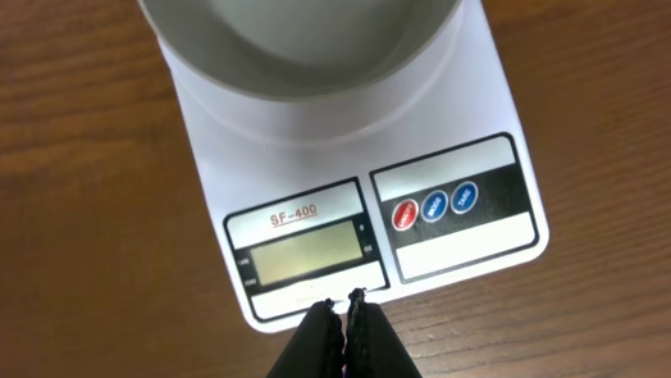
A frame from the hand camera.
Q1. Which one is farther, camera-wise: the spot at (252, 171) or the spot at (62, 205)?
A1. the spot at (62, 205)

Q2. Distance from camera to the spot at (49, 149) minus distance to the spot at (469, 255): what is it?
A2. approx. 4.0 centimeters

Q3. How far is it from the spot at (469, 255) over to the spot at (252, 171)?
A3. approx. 11.0 centimeters

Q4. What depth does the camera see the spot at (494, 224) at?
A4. approx. 19.3 centimeters

